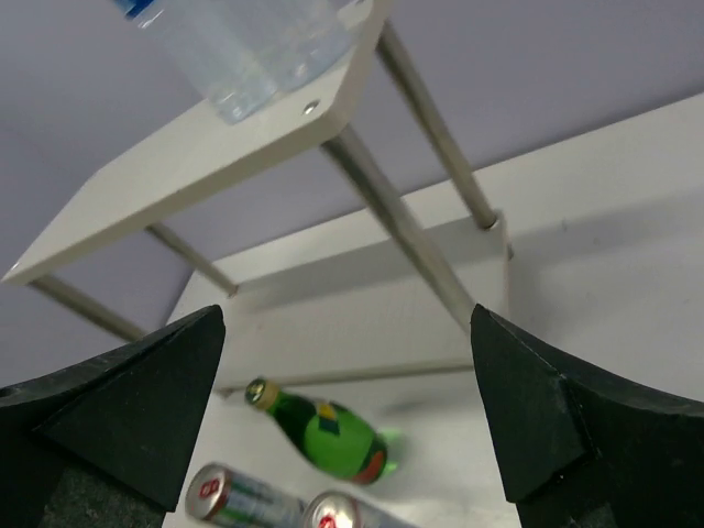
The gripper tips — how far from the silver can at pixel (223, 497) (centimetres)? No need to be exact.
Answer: 35 centimetres.
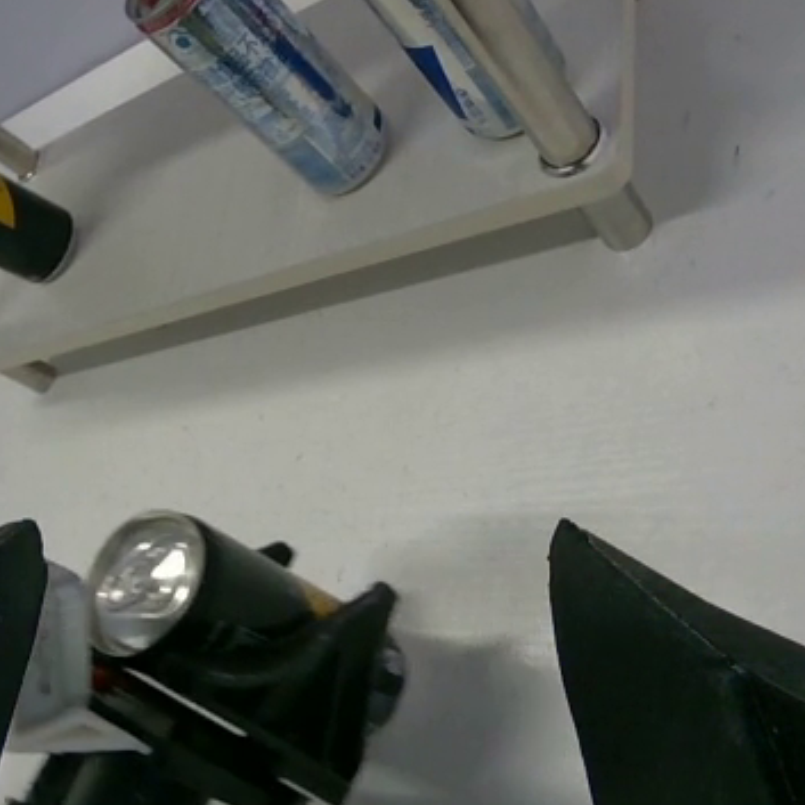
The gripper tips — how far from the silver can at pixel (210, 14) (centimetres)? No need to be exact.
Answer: 30 centimetres.
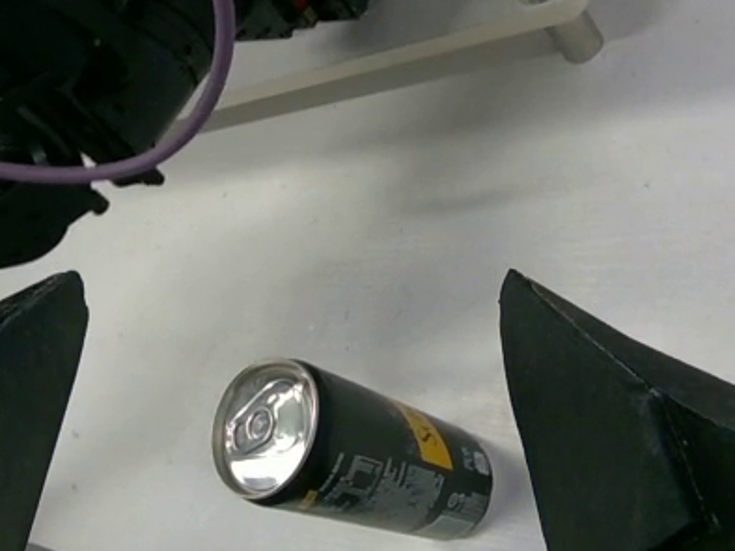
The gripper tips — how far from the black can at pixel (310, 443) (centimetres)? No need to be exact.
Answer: 14 centimetres.
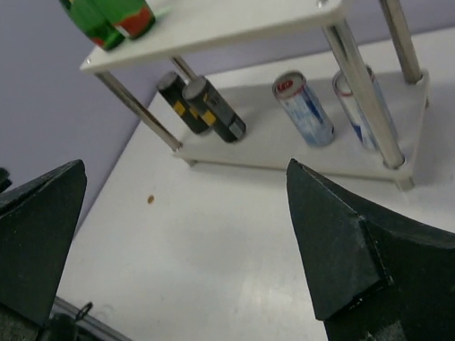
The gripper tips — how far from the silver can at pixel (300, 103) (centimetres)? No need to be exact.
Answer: 40 centimetres.
